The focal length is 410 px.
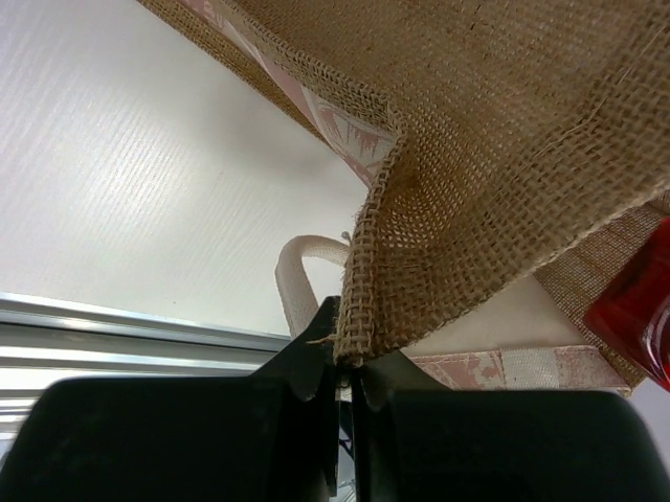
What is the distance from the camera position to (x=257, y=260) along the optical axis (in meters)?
0.363

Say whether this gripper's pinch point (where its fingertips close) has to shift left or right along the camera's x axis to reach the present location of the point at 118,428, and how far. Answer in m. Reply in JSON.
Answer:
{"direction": "left", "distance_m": 0.018}

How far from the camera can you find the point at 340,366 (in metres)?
0.084

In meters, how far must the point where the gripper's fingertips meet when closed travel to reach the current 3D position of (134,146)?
0.181

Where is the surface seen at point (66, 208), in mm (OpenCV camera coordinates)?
(-166, -26, 246)

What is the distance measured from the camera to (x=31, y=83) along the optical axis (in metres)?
0.203

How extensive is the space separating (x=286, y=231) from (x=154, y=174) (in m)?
0.126

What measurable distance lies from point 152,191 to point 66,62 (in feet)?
0.288

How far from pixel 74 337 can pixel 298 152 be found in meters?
0.218

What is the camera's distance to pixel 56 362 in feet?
0.991

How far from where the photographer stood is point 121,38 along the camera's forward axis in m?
0.213

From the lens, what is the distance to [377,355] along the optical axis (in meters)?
0.088

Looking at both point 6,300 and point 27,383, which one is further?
point 27,383

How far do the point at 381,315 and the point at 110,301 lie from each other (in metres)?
0.279

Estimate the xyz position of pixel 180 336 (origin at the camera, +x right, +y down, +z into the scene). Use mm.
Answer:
(-142, 75, 363)

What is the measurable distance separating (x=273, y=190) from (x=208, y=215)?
0.180ft

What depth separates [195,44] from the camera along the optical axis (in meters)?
0.235

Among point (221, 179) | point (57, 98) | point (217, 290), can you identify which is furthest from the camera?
point (217, 290)

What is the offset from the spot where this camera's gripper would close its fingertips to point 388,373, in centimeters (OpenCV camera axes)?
(0.9, 0.5, -7.0)

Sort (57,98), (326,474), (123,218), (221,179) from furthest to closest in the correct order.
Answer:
1. (221,179)
2. (123,218)
3. (57,98)
4. (326,474)

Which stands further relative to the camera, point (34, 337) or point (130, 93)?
point (34, 337)

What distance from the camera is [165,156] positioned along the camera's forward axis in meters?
0.263

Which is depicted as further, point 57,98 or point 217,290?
point 217,290

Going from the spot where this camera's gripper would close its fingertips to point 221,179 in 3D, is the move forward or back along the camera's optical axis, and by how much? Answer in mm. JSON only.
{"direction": "forward", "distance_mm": 146}

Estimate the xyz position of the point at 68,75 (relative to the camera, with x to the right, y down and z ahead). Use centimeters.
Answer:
(-14.1, -9.1, 20.9)

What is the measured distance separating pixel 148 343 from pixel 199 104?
20.8 cm

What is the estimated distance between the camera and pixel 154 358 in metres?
0.358
